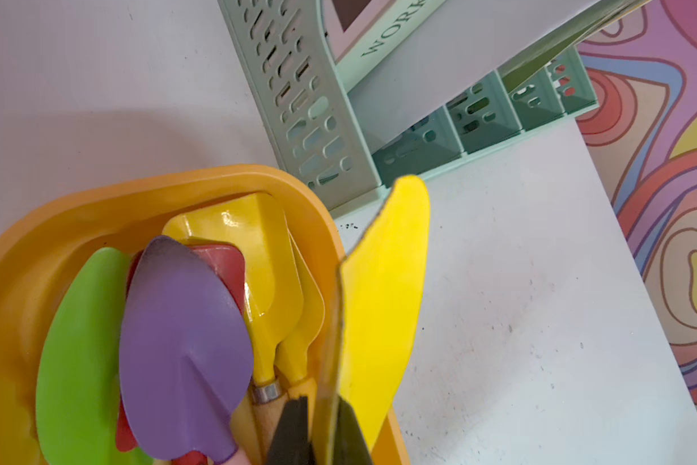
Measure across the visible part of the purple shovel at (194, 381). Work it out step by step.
Actual span ≈ 6.4 cm
Edge pixels: (120, 384), (249, 379)
Span in the image = √((249 - 120)² + (384 - 379)²) = 129 px
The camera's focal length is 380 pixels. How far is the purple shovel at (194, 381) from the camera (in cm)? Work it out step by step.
Depth = focal length · actual span / span in the image = 380 · 6.4 / 129 = 18.9 cm
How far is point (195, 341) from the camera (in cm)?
18.1
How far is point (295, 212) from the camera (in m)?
0.22
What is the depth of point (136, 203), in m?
0.17
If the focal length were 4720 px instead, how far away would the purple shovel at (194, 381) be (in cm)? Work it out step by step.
Depth = focal length · actual span / span in the image = 4720 · 6.4 / 129 = 234.2 cm
